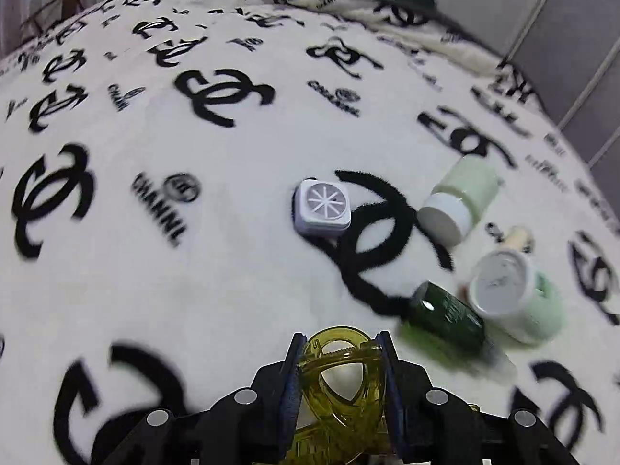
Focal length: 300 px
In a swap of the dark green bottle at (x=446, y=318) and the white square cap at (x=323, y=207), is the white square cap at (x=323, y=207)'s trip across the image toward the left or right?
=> right
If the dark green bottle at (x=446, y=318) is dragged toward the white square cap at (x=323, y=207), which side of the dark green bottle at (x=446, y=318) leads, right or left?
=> left
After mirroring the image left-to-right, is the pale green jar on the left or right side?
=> left
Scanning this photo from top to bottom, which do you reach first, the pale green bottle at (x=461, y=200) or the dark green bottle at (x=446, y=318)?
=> the pale green bottle
